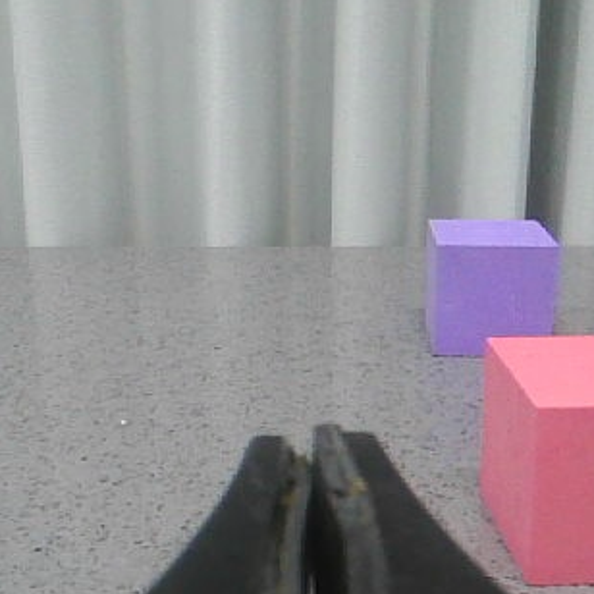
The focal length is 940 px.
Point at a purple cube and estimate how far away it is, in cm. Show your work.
Pixel: (492, 270)
Edge pixels: (427, 288), (556, 288)
Apparent size = 556 − 427 = 129 px
Actual size ≈ 6.5 cm
Distance from the camera = focal length × actual size ÷ apparent size = 940 × 6.5 ÷ 129 = 47.4 cm
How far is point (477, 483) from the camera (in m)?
0.361
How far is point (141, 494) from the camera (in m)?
0.355
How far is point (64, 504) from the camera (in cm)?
34.9
